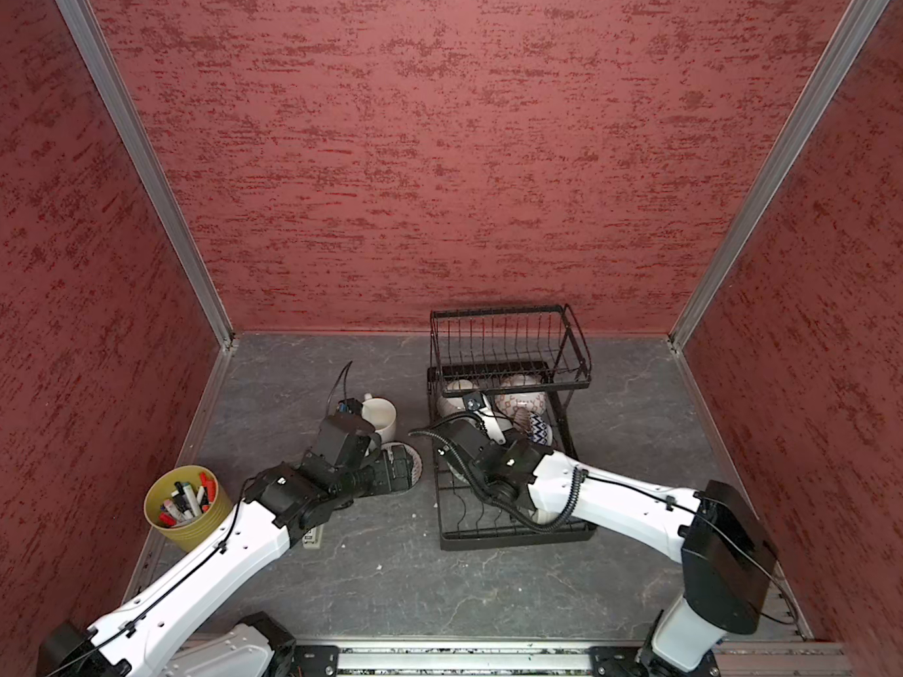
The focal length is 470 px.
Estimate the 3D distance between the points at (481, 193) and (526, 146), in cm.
12.0
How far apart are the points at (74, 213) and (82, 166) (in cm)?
8.8
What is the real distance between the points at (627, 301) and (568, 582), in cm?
69.9
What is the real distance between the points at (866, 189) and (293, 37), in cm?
93.8
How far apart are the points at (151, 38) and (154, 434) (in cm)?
69.7
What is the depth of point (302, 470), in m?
0.592
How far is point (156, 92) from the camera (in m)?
0.831
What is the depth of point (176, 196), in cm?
97.9
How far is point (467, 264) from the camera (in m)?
1.095
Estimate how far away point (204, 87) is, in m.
0.820
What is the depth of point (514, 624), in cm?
80.2
